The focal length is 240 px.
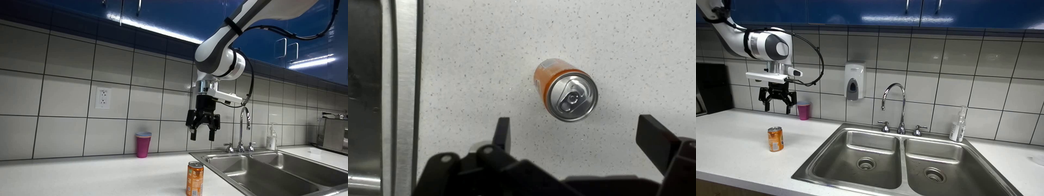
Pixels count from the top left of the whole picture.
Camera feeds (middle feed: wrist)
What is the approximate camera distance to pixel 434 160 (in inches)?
4.23

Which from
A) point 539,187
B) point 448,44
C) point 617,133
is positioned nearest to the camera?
point 539,187

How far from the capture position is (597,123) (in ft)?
1.178

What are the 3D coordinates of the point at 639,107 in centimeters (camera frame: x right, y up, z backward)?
(17.7, -1.4, -35.5)

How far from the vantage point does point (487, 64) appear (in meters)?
0.327

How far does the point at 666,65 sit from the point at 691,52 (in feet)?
0.123

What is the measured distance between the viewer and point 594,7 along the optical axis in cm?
31.4

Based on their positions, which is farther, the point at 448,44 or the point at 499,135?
the point at 448,44

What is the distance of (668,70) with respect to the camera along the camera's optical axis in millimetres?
341

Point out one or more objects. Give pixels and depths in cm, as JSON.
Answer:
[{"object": "can", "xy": [564, 89], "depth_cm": 23.3}]

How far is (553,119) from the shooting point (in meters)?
0.354

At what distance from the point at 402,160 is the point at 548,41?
274 millimetres

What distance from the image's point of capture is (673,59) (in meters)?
0.338

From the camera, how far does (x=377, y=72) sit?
0.445m

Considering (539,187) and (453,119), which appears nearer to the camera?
(539,187)

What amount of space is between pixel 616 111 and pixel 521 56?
0.165 m

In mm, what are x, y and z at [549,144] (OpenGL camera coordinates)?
(42, -72, -365)

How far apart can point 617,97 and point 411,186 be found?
342 millimetres
